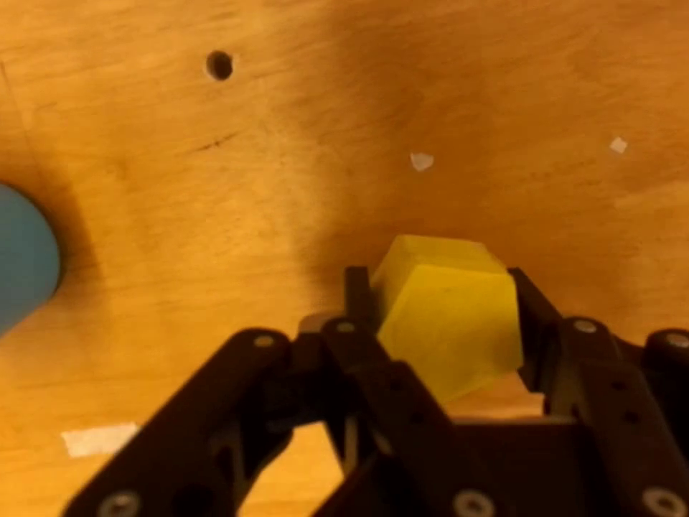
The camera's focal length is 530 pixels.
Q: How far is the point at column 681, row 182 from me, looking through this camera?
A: Somewhere near 0.171 metres.
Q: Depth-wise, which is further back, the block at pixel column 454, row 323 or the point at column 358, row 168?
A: The point at column 358, row 168 sits farther back.
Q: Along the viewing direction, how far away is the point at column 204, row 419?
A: Its depth is about 0.092 metres.
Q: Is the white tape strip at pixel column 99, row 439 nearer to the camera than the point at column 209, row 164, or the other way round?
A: The point at column 209, row 164 is in front.
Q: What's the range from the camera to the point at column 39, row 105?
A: Estimated at 0.191 metres.
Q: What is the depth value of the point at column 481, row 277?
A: 0.140 metres or so.
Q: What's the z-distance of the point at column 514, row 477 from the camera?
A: That's 0.083 metres.
